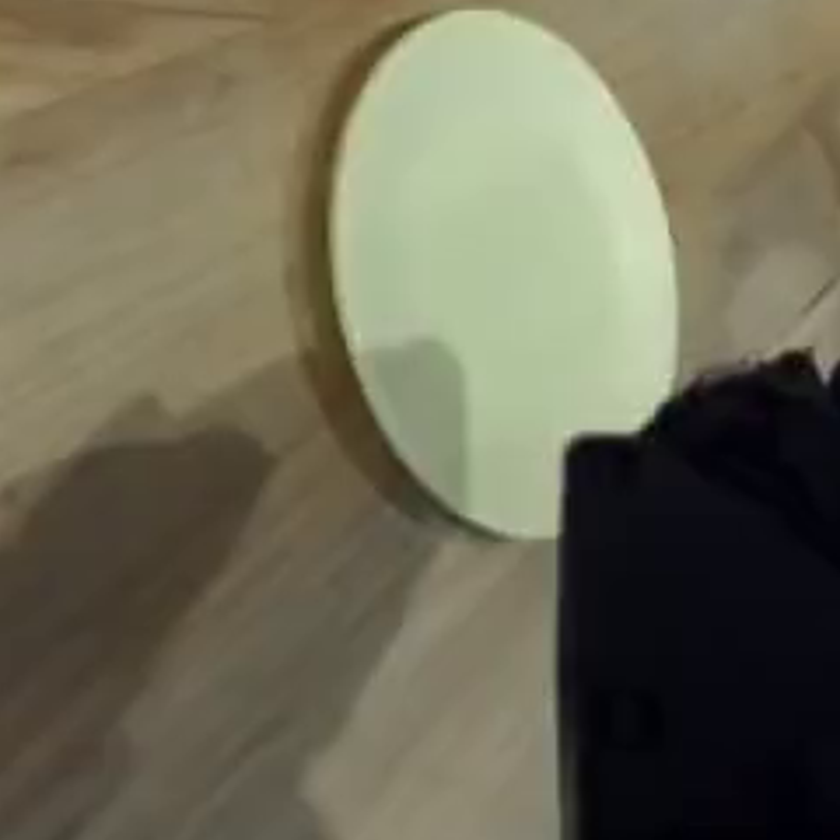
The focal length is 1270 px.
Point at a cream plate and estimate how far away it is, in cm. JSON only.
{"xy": [498, 211], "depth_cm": 28.1}
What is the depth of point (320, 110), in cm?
24.7
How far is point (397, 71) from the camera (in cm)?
25.7
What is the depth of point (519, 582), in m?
0.275
